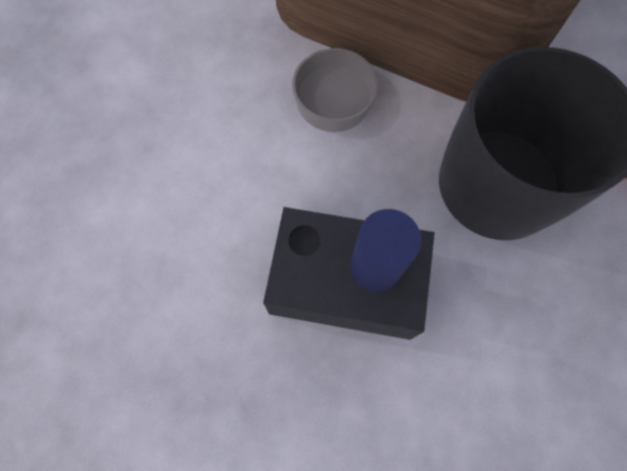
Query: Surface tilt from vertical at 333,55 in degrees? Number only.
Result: 8
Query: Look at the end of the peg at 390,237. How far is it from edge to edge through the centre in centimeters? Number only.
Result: 3
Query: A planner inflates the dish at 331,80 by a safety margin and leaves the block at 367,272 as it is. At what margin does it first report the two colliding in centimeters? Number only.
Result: 8
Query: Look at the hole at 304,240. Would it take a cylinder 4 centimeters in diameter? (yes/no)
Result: no
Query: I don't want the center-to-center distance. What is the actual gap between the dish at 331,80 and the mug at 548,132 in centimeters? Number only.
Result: 6
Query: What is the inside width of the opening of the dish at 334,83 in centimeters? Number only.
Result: 6
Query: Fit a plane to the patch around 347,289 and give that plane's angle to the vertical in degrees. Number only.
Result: 90
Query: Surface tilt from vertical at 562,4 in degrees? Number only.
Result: 0
